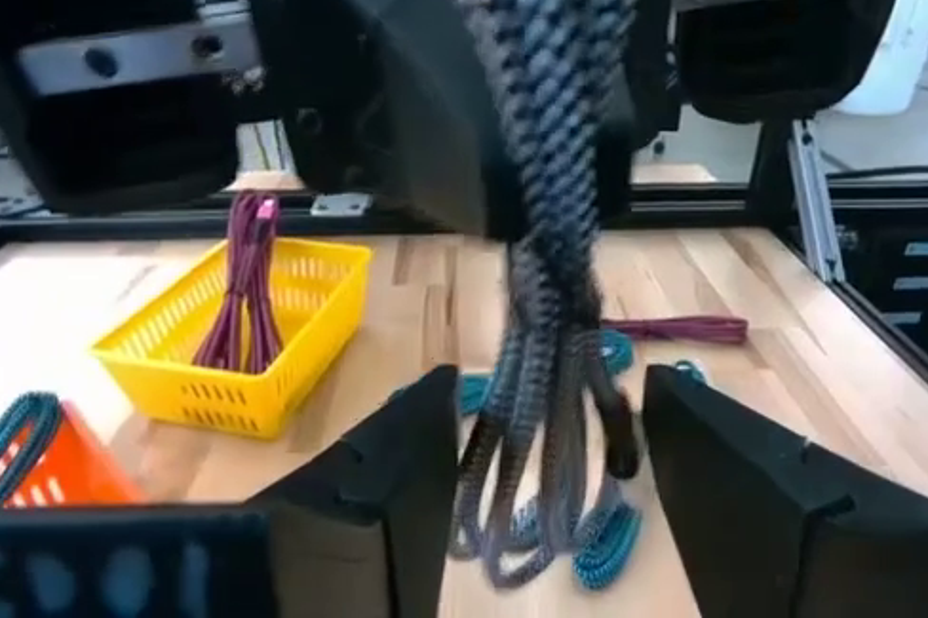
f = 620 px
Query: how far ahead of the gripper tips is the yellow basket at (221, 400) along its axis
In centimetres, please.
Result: 20.4
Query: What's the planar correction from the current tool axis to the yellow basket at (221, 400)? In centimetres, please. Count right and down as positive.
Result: (-16.7, 12.4)
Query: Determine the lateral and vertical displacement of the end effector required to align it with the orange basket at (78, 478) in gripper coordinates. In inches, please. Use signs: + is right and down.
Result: (-8.3, 5.2)
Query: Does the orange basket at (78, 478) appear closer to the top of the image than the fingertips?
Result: no
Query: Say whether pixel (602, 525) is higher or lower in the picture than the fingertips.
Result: lower
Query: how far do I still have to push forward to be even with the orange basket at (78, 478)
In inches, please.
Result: 5.7
